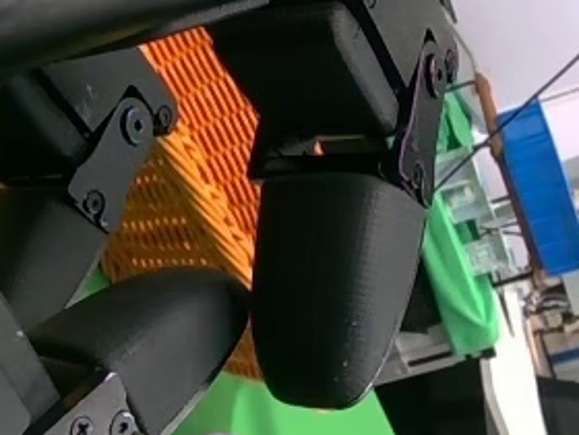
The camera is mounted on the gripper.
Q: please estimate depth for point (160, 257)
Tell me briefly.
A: Looking through the camera, point (160, 257) is about 0.40 m away.
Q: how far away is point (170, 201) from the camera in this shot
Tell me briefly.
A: Point (170, 201) appears at a camera distance of 0.37 m.
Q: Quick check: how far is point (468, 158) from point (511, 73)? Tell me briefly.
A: Going straight from point (468, 158) to point (511, 73) covers 1.12 m.
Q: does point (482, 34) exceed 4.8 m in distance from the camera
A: No.
